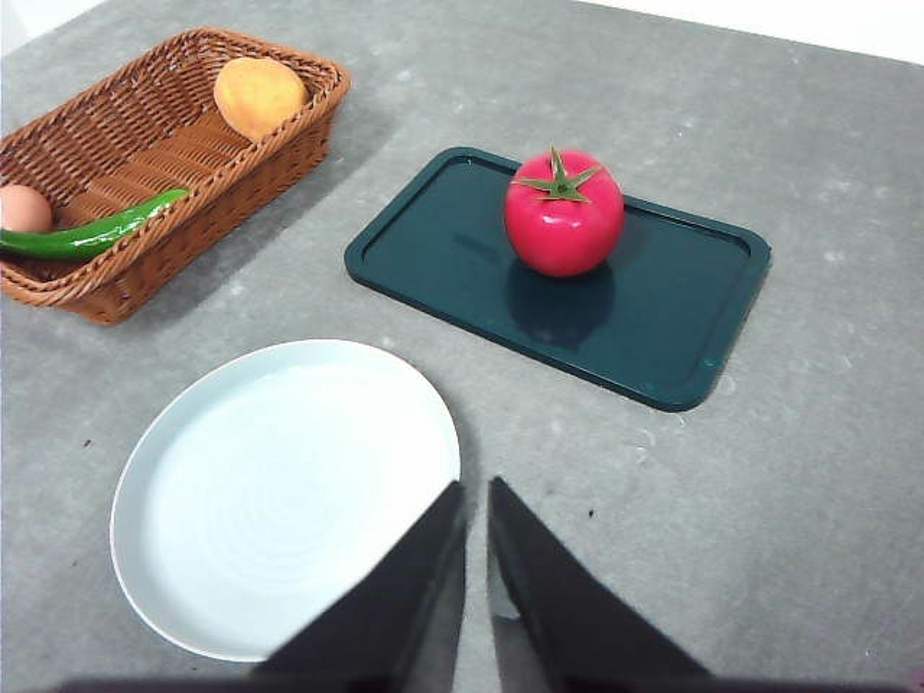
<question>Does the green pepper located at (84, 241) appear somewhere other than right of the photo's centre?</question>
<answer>Yes</answer>
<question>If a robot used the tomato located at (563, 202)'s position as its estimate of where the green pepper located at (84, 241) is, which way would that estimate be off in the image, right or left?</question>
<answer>Right</answer>
